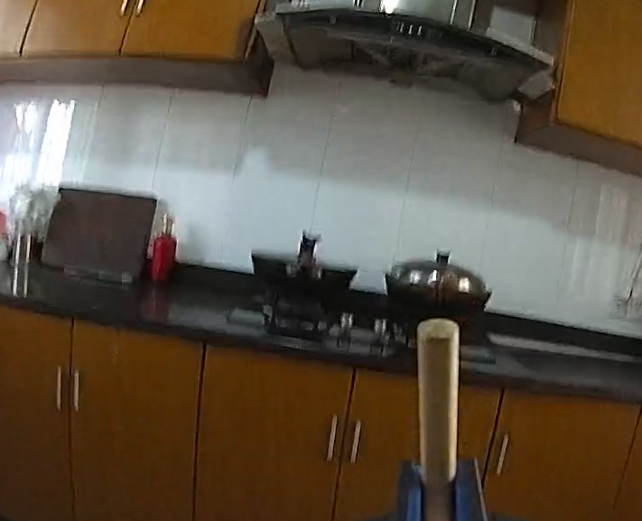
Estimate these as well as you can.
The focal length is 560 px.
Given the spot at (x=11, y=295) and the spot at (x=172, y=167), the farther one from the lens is the spot at (x=172, y=167).
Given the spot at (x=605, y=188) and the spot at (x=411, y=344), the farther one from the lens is the spot at (x=605, y=188).
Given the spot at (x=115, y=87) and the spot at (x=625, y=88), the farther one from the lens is the spot at (x=115, y=87).
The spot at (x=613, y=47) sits one hundred forty-four centimetres from the camera.
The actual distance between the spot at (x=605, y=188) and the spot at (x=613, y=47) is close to fifty-six centimetres.
